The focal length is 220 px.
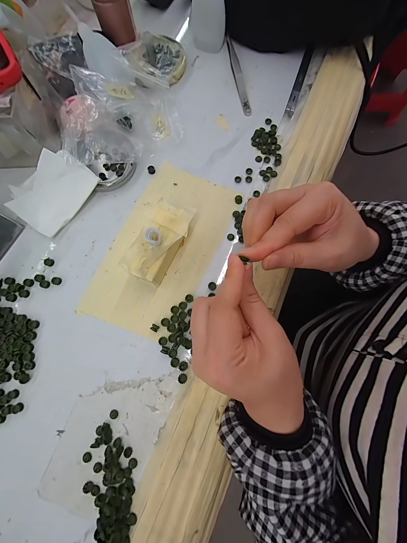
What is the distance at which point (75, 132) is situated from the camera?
0.824 feet

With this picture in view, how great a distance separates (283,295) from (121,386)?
191 millimetres

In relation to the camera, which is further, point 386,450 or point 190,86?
point 190,86

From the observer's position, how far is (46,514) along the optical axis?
0.198 metres

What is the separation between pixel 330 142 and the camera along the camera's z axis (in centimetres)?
27.7

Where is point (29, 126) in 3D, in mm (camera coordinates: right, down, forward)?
(-183, -152, 233)

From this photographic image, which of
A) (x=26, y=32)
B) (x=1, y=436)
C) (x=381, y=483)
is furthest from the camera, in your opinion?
(x=26, y=32)

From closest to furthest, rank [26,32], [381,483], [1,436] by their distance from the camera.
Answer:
1. [381,483]
2. [1,436]
3. [26,32]

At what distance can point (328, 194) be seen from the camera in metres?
0.165

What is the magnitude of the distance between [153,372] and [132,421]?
49 millimetres

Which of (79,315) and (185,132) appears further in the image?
(185,132)

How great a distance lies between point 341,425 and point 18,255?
0.366 meters

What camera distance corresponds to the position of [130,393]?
0.720 feet

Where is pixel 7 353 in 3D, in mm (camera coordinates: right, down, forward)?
(-198, 82, 224)

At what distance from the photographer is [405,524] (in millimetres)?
133

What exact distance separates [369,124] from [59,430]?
65.74 inches

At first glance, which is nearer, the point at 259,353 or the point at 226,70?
the point at 259,353

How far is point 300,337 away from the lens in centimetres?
32.7

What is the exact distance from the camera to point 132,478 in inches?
8.03

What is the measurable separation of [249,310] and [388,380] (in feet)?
0.431

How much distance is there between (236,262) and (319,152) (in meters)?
0.211

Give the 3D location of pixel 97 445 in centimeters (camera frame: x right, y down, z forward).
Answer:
(-10.0, 16.3, 20.9)

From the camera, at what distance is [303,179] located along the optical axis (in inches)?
10.26
